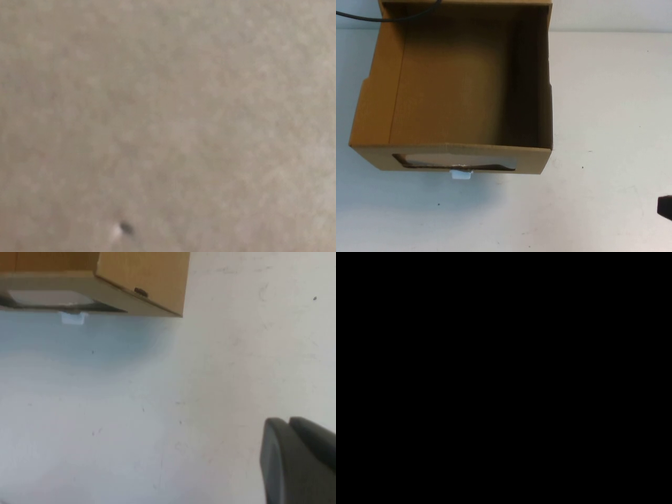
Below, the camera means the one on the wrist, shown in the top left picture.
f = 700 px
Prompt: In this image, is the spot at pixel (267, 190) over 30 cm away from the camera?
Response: nope

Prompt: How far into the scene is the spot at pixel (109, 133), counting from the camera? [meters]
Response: ~0.115 m

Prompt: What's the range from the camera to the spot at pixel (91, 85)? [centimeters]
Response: ~11.9 cm

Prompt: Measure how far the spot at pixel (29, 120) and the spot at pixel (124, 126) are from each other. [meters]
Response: ~0.015 m

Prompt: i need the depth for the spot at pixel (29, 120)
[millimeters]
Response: ~111 mm

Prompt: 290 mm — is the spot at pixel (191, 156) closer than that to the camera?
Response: yep

